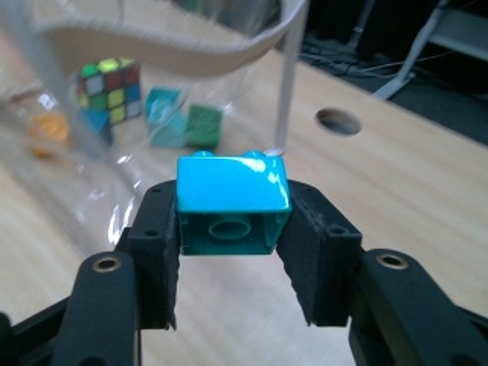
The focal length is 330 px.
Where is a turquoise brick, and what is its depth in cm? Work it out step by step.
Location: (231, 200)
Edge pixels: (178, 204), (290, 202)
Size in pixels = √((290 − 178)² + (204 − 202)²) = 112 px
Physical size ≈ 2.8 cm
Depth = focal length × physical size ÷ size in pixels = 330 × 2.8 ÷ 112 = 8.2 cm
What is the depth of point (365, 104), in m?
0.393
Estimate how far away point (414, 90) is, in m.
1.701
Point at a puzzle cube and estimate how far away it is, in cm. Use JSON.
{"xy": [110, 90], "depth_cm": 29.9}
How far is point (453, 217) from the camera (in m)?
0.283
